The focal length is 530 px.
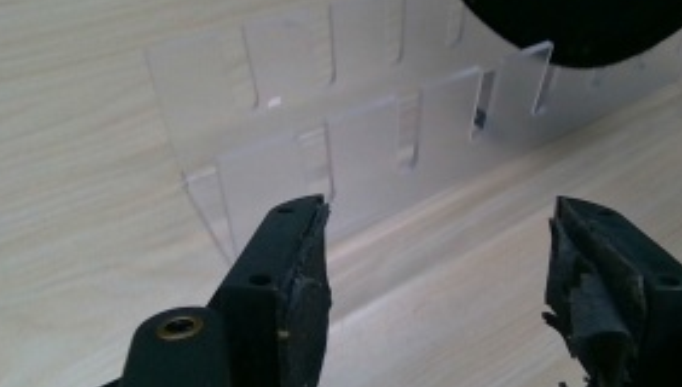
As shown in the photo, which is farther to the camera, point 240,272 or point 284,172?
point 284,172

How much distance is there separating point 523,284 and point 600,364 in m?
0.143

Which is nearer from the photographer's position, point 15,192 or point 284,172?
point 284,172

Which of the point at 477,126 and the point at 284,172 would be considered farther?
the point at 477,126

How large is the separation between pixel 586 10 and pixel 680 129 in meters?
0.132

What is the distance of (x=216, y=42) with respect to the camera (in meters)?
0.207

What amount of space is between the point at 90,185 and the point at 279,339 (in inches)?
8.14

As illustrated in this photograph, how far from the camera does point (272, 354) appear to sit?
7.4cm

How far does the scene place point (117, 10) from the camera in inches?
13.93

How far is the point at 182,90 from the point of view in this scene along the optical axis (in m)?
0.213

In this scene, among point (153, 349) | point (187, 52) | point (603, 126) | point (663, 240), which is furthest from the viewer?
point (603, 126)

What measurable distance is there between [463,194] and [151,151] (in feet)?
0.501

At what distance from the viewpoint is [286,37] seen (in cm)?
22.1

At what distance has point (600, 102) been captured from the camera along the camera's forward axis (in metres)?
0.274

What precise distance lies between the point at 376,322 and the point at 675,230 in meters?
0.154

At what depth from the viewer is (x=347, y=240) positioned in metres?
0.229

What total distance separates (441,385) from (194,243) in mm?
117

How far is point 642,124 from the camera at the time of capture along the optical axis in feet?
0.946

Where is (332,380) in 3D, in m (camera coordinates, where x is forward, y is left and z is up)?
(0.187, 0.003, -0.067)

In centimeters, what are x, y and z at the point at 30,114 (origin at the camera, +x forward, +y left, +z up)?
(28.3, 15.5, 3.9)

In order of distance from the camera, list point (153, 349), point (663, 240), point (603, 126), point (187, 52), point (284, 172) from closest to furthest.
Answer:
point (153, 349), point (284, 172), point (187, 52), point (663, 240), point (603, 126)

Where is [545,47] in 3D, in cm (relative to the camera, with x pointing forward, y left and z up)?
(20.8, -8.3, 6.0)

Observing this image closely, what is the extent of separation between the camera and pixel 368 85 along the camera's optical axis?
26.1cm
